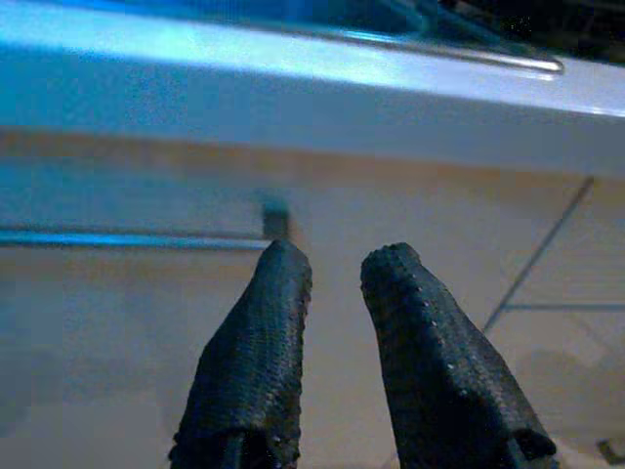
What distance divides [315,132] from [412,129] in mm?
51

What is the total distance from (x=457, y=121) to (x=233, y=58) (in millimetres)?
117

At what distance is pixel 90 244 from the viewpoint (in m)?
0.207

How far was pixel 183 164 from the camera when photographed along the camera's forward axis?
0.633 ft

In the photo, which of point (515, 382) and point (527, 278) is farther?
point (527, 278)

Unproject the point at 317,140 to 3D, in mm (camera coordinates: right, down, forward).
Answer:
(3, -44, 196)

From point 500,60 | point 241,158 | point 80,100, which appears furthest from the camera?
point 500,60

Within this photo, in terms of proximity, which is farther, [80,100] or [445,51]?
[445,51]

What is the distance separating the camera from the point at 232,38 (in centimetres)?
17.8

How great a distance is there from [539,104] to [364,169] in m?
0.100

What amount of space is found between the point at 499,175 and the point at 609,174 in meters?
0.083

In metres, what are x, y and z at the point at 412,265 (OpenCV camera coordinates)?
(0.022, 0.008, 0.085)

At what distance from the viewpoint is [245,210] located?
21.8 cm

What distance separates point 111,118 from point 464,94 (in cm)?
16.9

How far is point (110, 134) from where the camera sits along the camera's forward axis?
17.7cm

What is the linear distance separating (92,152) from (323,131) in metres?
0.111

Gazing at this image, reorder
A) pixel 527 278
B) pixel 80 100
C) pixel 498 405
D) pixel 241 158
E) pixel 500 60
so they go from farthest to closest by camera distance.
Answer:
1. pixel 527 278
2. pixel 500 60
3. pixel 241 158
4. pixel 80 100
5. pixel 498 405

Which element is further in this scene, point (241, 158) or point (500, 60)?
point (500, 60)

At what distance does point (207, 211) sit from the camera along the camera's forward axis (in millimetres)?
213

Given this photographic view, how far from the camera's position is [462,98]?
0.195 m

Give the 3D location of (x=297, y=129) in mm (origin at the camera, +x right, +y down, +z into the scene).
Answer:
(-7, -48, 190)

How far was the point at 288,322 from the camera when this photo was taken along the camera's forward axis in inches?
2.67

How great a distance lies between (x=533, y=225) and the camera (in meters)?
0.277
